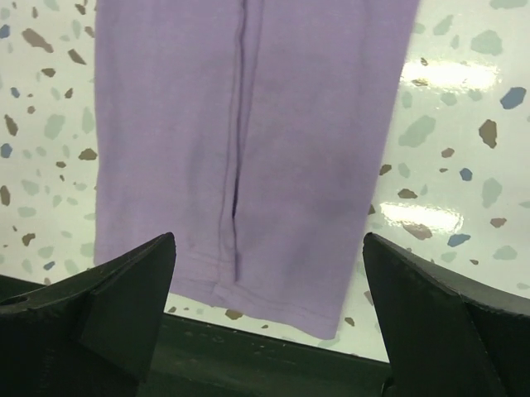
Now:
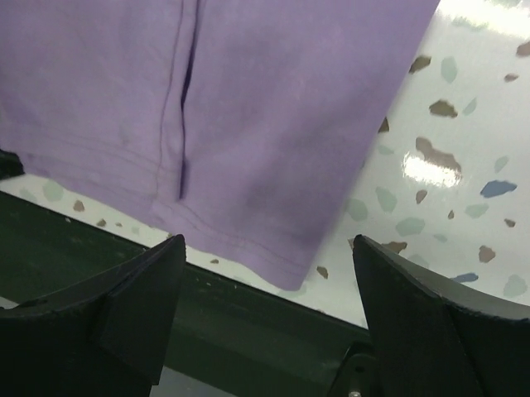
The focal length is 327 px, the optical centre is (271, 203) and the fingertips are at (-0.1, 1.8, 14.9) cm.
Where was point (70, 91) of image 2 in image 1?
[151, 217]
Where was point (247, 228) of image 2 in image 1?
[288, 295]
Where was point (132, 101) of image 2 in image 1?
[197, 218]
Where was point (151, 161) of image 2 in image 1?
[212, 257]
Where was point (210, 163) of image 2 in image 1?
[256, 252]
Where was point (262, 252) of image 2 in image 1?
[301, 312]
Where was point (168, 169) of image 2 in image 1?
[225, 260]
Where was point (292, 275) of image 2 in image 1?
[327, 327]
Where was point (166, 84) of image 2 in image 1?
[221, 205]
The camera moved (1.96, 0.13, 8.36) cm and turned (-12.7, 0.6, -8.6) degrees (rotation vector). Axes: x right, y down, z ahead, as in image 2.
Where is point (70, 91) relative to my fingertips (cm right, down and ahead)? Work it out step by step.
Match in image 1: (151, 217)
Lens distortion: small
Without the rotation = (151, 217) rotated by (12.7, -0.6, 8.6) degrees = (149, 125)
Parallax in x = 149 - 70 = 79 px
Pixels from centre = 149 - 271 = -122 px
Depth = (focal length * move right - pixels from centre * move ahead) / parallax = (327 * 1.96 - (-122) * 8.36) / 79 = (640.92 - (-1019.92)) / 79 = 1660.84 / 79 = 21.0 cm
Right of the camera ≈ -13.1 cm
Down from the camera ≈ -7.3 cm
Offset = (right, down, depth) - fingertips = (-13.1, -7.3, 21.0) - (-0.1, 1.8, 14.9) = (-13.0, -9.1, 6.1) cm
Between the fingers? no
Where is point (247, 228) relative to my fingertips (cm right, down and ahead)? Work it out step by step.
Match in image 1: (288, 295)
Lens distortion: small
Without the rotation = (288, 295) rotated by (12.7, -0.6, 8.6) degrees = (276, 222)
Parallax in x = 276 - 247 = 29 px
Pixels from centre = 276 - 271 = 5 px
Depth = (focal length * move right - pixels from centre * move ahead) / parallax = (327 * 1.96 - 5 * 8.36) / 29 = (640.92 - 41.8) / 29 = 599.12 / 29 = 20.7 cm
Right of the camera = (x - centre x) * depth / focal length = (247 - 271) * 20.7 / 327 = -1.5 cm
Down from the camera = (y - centre y) * depth / focal length = (228 - 203) * 20.7 / 327 = 1.6 cm
Offset = (right, down, depth) - fingertips = (-1.5, 1.6, 20.7) - (-0.1, 1.8, 14.9) = (-1.4, -0.2, 5.8) cm
Between the fingers? no
